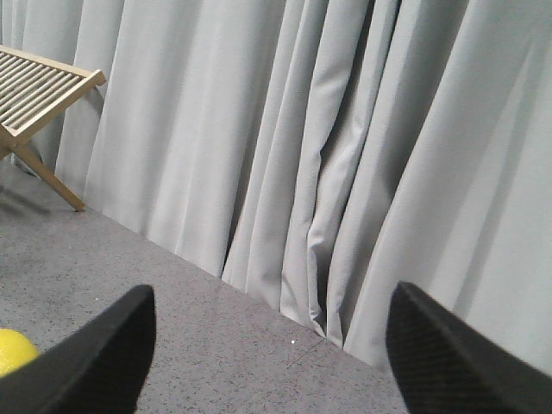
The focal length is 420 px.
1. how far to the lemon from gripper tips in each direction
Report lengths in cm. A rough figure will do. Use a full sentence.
The three-part move needed to put the fingertips on the lemon is 20 centimeters left, 15 centimeters down and 17 centimeters forward.
